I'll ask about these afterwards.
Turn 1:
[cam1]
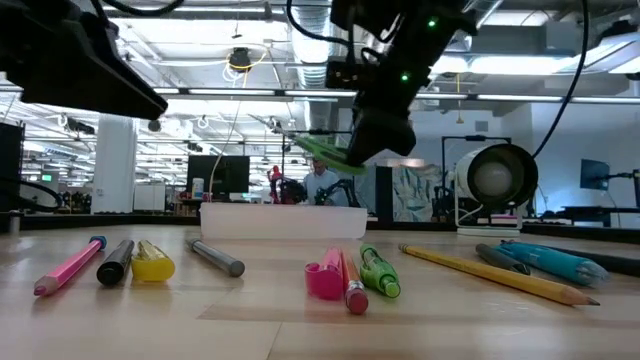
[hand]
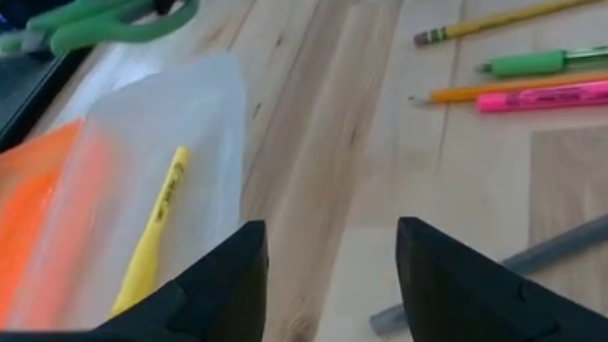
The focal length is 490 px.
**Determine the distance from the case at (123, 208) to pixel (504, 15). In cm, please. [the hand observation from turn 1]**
About 28.0 cm.

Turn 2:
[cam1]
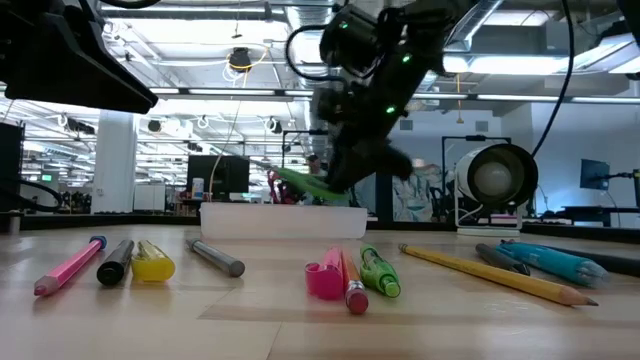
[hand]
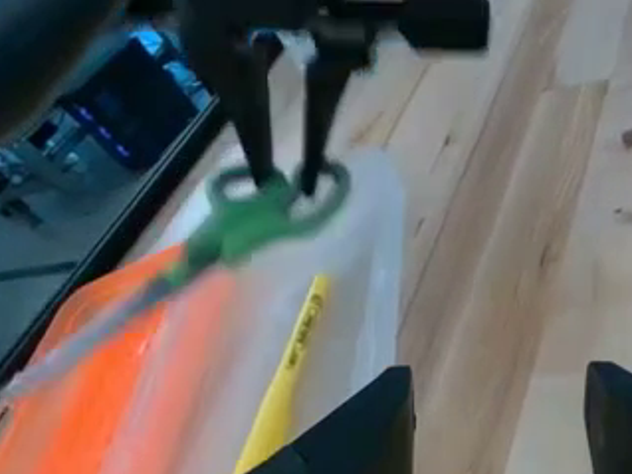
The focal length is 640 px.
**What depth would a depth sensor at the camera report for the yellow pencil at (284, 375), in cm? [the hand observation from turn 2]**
31.6 cm.

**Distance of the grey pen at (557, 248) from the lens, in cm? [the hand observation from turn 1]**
About 19.7 cm.

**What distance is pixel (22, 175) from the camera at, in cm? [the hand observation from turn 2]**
387.5 cm from the camera.

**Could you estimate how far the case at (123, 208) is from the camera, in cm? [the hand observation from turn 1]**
Around 33.8 cm.

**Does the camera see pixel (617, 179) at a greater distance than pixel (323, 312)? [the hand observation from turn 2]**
no

